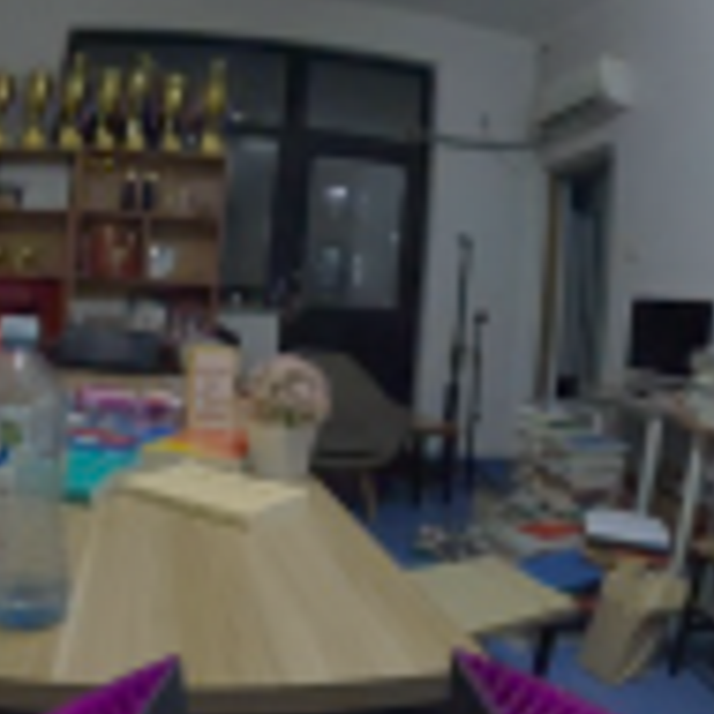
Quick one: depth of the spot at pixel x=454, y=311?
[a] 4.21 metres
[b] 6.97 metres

[a]

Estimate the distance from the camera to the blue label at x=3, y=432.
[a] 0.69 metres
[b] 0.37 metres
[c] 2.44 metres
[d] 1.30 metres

[b]

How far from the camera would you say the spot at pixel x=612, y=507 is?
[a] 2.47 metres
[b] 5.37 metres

[a]

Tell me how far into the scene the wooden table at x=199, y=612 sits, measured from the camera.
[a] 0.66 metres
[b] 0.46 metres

[b]

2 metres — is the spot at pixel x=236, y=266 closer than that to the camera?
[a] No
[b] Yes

[a]

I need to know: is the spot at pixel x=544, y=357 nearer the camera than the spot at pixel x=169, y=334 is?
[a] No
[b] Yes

[a]

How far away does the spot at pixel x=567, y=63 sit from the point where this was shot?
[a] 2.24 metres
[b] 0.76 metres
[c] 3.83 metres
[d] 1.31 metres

[c]

